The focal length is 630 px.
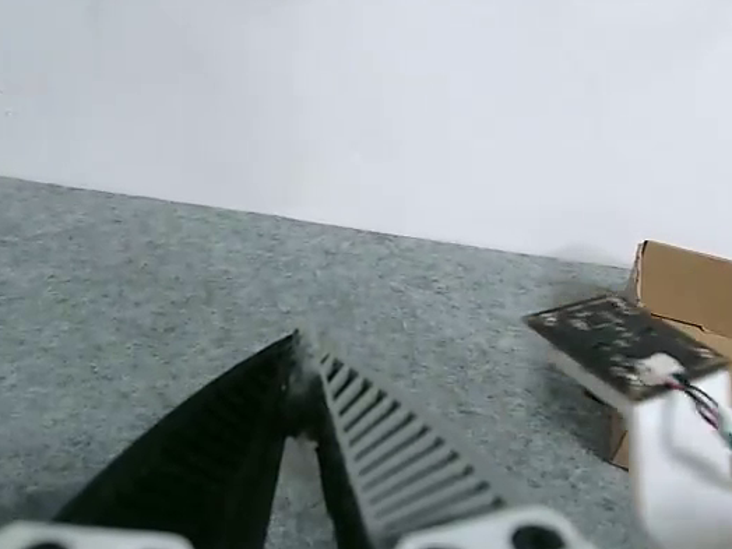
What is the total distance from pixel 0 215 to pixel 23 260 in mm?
68

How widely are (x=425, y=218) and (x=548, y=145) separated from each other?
0.334 feet

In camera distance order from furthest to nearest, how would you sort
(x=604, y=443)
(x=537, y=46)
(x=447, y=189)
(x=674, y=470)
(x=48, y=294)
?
(x=447, y=189)
(x=537, y=46)
(x=48, y=294)
(x=604, y=443)
(x=674, y=470)

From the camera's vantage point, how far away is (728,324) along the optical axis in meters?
0.41

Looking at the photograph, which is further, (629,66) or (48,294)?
(629,66)

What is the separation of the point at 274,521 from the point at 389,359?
0.12 m

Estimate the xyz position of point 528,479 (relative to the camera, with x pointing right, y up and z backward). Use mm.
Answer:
(75, -95, -300)

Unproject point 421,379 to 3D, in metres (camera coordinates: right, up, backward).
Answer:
(0.030, -0.057, -0.349)

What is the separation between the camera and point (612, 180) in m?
0.45

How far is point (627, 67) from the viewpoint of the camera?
41.5 centimetres

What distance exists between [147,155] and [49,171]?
3.41 inches

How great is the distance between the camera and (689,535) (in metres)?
0.16

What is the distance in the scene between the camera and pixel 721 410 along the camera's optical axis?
168 mm

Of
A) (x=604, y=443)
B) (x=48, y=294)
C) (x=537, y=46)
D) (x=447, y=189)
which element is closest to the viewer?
(x=604, y=443)

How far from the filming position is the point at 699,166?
1.451 feet

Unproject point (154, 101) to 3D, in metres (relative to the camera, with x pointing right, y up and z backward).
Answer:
(-0.157, 0.128, -0.457)

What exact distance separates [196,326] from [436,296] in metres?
0.16

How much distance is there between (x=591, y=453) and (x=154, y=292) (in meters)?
0.26

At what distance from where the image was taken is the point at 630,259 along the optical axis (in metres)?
0.48

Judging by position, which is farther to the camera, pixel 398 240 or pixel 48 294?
pixel 398 240

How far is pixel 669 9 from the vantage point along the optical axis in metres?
0.40

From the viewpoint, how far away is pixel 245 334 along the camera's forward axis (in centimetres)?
36.3

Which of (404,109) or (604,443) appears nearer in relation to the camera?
(604,443)
